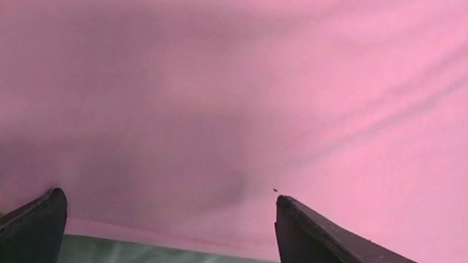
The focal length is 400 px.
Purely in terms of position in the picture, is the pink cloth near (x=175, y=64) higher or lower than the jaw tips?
higher
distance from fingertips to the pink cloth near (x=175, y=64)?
2.1 inches
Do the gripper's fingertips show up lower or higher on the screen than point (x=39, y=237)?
higher
